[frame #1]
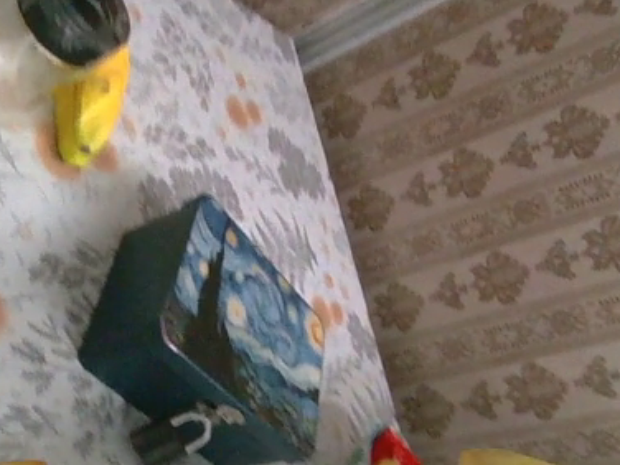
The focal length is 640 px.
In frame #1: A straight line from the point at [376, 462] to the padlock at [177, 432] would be 27.6 cm long.
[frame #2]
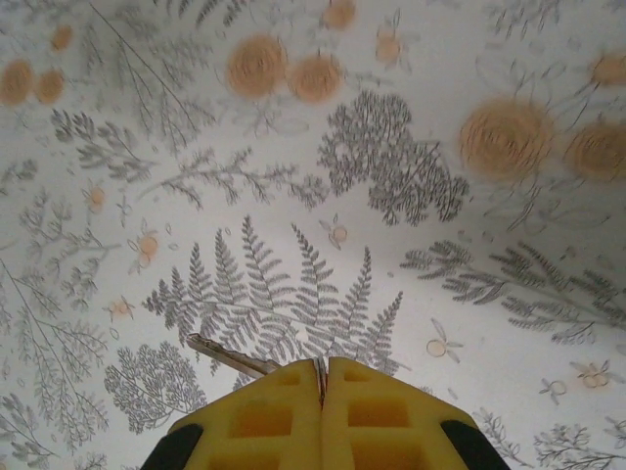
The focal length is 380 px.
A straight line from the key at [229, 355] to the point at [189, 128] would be 14.2 cm long.
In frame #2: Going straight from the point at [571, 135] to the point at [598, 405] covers 11.8 cm.
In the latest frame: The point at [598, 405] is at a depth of 15.9 cm.
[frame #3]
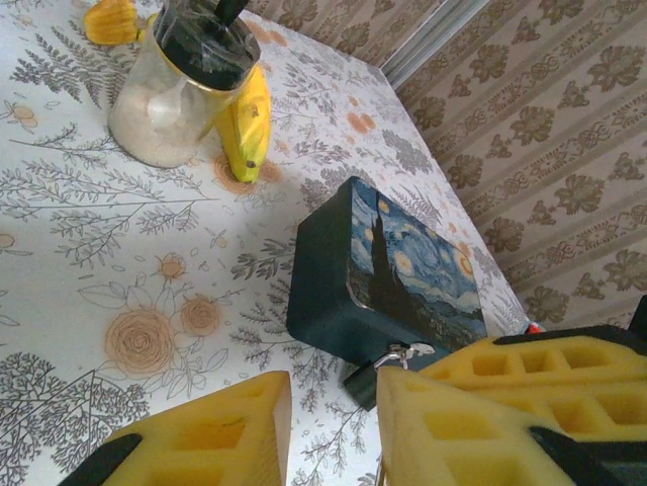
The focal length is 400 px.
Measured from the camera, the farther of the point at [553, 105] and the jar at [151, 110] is the point at [553, 105].
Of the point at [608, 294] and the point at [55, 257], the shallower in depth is the point at [55, 257].
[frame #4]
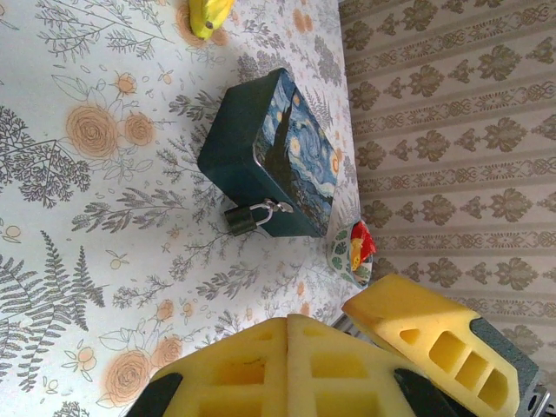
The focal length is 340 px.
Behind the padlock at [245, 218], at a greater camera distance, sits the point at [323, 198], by 5.8 cm.
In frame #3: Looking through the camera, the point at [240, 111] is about 32.0 cm away.
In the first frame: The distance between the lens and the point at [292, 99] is 84.9 cm.
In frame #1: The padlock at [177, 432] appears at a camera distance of 41.2 cm.
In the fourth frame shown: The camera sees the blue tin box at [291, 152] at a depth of 36.9 cm.
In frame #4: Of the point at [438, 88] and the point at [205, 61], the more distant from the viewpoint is the point at [438, 88].
